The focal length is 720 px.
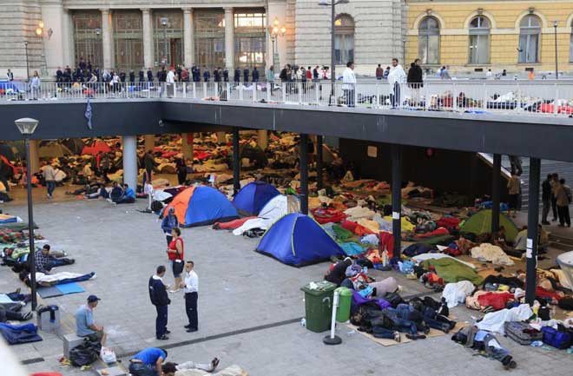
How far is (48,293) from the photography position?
1731 centimetres

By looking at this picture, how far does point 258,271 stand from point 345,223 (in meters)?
5.30

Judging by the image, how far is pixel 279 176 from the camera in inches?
1420

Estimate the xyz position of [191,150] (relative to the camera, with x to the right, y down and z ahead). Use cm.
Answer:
(-533, -209, 4006)

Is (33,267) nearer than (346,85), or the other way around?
(33,267)

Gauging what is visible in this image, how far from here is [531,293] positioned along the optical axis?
15633 mm

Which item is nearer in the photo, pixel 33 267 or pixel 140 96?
pixel 33 267

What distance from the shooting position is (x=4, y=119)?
28.5m

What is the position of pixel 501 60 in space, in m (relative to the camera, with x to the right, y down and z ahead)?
(14.58, -8.66, 48.53)

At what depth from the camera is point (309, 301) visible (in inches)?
568

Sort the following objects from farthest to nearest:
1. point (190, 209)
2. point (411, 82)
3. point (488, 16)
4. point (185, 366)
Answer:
point (488, 16)
point (190, 209)
point (411, 82)
point (185, 366)

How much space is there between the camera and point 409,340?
1397cm

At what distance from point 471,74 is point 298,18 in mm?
12077

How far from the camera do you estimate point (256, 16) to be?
5462 centimetres

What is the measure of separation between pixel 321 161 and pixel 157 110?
25.5 ft

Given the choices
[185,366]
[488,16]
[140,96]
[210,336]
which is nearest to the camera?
[185,366]

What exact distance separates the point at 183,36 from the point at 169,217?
37.0 m

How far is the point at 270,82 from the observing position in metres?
25.5

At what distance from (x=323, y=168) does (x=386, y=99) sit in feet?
58.0

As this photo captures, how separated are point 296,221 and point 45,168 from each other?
1564 cm

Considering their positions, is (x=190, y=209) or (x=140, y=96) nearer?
(x=190, y=209)

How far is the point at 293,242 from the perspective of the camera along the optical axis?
2016cm

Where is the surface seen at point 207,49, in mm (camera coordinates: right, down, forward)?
(-6138, -10666, 55250)
